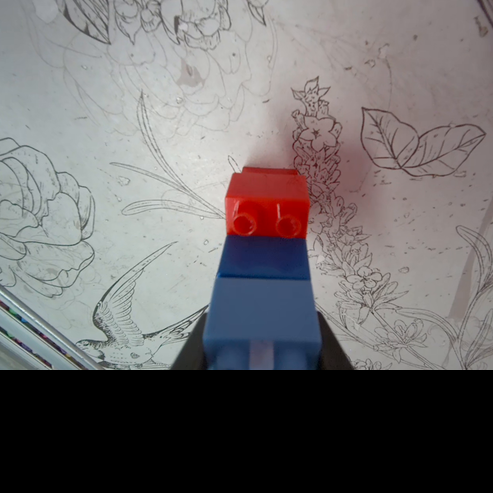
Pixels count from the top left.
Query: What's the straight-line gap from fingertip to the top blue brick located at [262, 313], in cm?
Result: 2.2 centimeters
